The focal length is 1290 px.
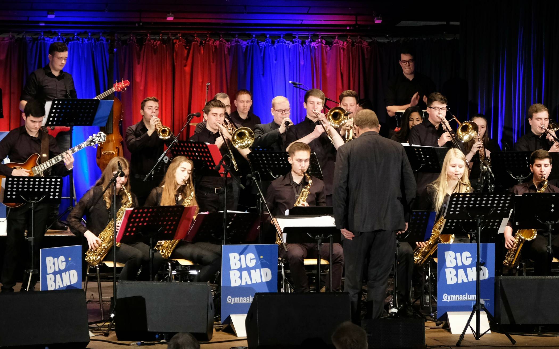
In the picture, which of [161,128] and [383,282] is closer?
[383,282]

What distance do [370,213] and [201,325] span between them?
1.50m

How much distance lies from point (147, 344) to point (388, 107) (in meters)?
8.45

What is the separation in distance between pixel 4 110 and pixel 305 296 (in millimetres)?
10056

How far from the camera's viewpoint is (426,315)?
472 inches

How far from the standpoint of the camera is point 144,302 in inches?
368

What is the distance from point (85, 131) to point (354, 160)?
352 inches

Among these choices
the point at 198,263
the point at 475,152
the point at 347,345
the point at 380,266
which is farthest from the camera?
the point at 475,152

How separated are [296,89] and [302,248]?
707 centimetres

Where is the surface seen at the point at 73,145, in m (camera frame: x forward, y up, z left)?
(17.77, 0.40, 2.84)

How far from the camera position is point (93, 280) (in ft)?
50.8

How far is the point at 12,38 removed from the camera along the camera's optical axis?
17.8 meters

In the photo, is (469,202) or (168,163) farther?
(168,163)

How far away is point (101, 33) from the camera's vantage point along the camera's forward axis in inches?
714

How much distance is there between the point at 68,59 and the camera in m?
18.0

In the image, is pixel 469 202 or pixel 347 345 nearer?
pixel 347 345

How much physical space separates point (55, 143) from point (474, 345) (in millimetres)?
5969

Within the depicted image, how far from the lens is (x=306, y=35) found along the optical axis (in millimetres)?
18844

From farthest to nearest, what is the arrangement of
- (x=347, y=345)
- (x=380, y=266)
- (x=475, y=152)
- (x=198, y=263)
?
(x=475, y=152)
(x=198, y=263)
(x=380, y=266)
(x=347, y=345)

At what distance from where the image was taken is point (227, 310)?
10.6 metres

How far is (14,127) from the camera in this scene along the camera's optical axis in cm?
1767

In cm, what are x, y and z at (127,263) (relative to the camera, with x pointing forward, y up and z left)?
(1189, -82, 140)

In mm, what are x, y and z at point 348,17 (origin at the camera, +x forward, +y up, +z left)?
(17781, 2174, -953)
